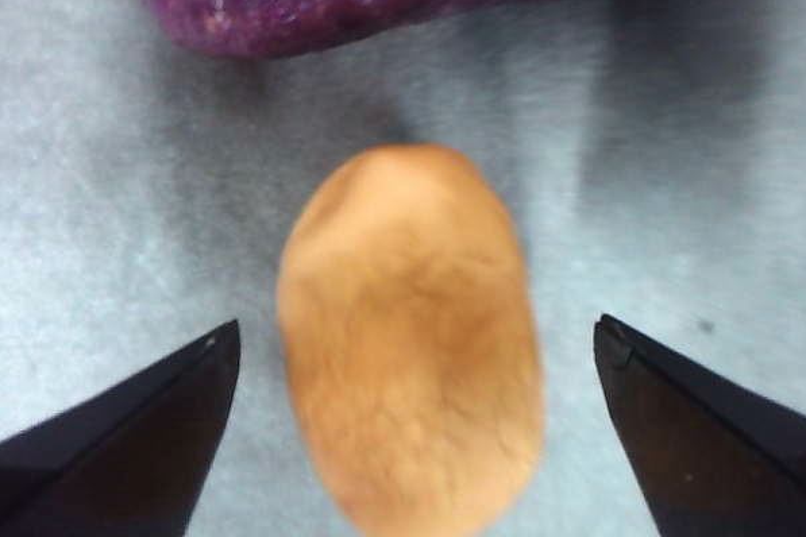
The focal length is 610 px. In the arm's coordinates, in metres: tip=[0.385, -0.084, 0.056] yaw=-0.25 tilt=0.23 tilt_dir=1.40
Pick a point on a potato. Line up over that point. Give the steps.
Potato: pixel (409, 342)
Going straight down, the gripper lands at: (418, 337)
Gap right in the picture ≈ -0.002 m
Gap up in the picture ≈ 0.004 m
Picture right, in the arm's axes = (cos(yaw), sin(yaw)) = (cos(-0.25), sin(-0.25)) = (0.969, -0.247)
Picture up, in the arm's axes = (-sin(yaw), cos(yaw)) = (0.247, 0.969)
Move = gap right × picture right + gap up × picture up = -0.002 × (0.969, -0.247) + 0.004 × (0.247, 0.969) = (-0.001, 0.004) m
Goal = tip + move = (0.385, -0.084) + (-0.001, 0.004) = (0.384, -0.080) m
Distance to move = √((-0.001)² + 0.004²) = 0.004 m
Lined up before the move (within 0.02 m)? 0.004 < 0.02, so yes
